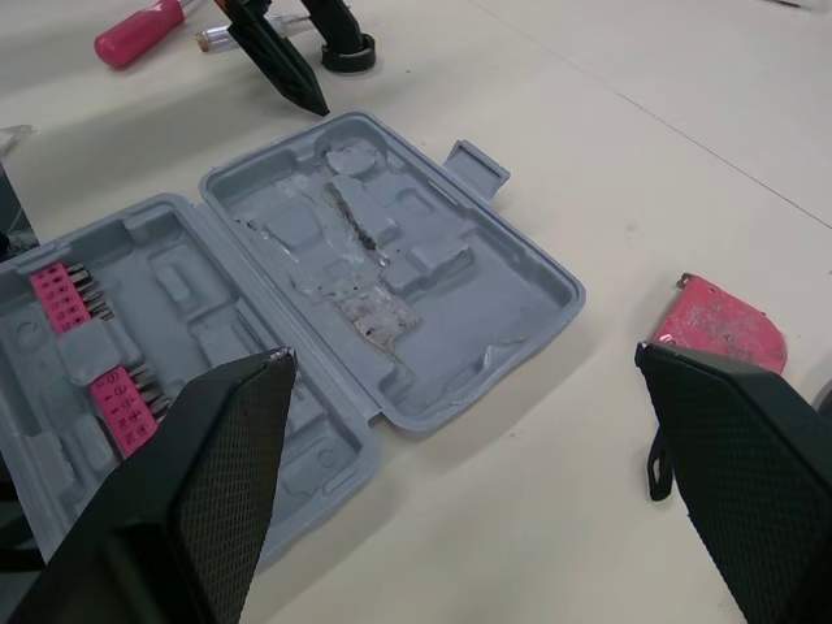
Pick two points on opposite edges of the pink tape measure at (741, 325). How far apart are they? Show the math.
True span ≈ 5.4 cm
Opposite edges: (671, 307), (783, 336)
Span in pixels = √((783 − 671)² + (336 − 307)²) = 116 px
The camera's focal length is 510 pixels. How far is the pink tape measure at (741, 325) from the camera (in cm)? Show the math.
Depth = focal length × true span / span in pixels = 510 × 5.4 / 116 = 23.7 cm
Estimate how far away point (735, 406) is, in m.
0.07
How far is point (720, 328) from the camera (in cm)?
25.1
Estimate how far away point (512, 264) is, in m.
0.28
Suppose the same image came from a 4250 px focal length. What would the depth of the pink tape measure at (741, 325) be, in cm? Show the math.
Depth = focal length × true span / span in pixels = 4250 × 5.4 / 116 = 197.8 cm
